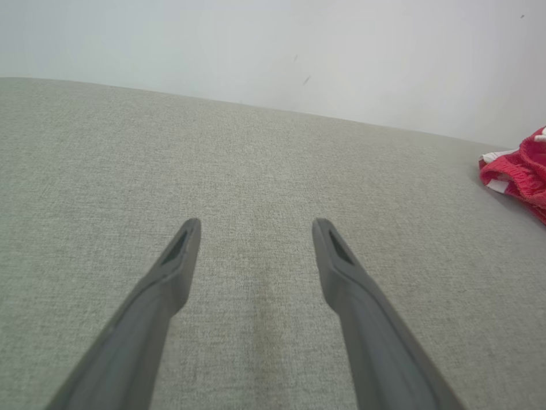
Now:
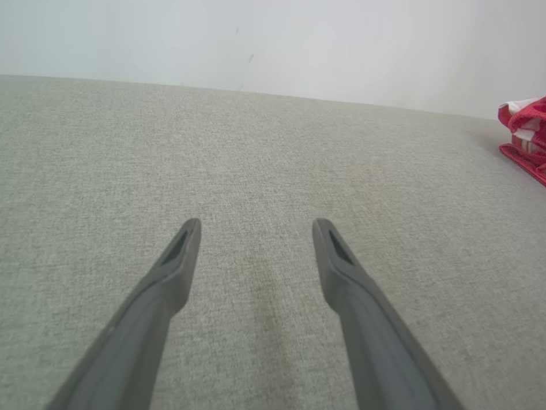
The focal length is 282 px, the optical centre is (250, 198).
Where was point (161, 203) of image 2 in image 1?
[238, 199]
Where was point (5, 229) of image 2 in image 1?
[126, 205]
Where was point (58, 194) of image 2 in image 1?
[161, 184]
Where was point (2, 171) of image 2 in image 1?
[118, 162]
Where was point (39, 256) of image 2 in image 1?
[152, 227]
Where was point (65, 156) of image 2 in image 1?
[163, 155]
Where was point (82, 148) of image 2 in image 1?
[176, 150]
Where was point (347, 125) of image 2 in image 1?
[394, 148]
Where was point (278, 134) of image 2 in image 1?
[331, 152]
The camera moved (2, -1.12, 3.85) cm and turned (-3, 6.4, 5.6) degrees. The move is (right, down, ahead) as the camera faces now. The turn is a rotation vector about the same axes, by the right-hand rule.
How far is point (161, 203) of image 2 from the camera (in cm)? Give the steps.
Same point in image 1: (238, 199)
Lens distortion: small
With the camera's turn undone = (238, 199) rotated by (3, -6.4, -5.6) degrees = (206, 187)
Shift in x = 206 - 161 = 45 px
Pixels from centre = 206 - 250 = -44 px
Depth = (focal length * move right - pixels from centre * move ahead) / shift = (282 * 2 - (-44) * 3.85) / 45 = (564 - (-169.4)) / 45 = 733.4 / 45 = 16.3 cm
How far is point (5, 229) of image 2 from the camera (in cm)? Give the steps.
Same point in image 1: (126, 205)
Lens distortion: too large to triangulate
Depth ~ 13.4 cm
